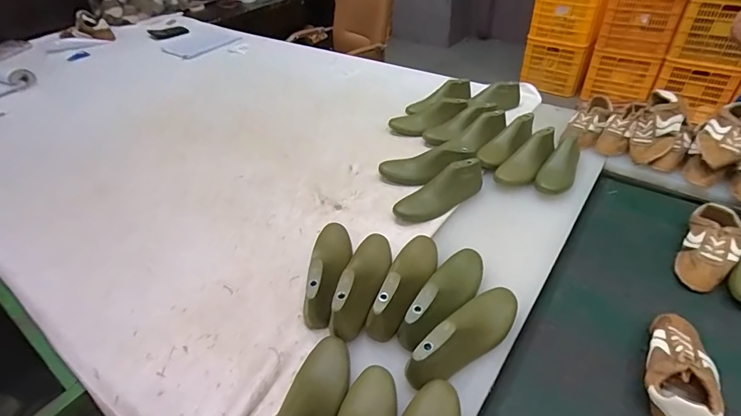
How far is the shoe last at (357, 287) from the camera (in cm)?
72.4
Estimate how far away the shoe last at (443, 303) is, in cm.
68.8
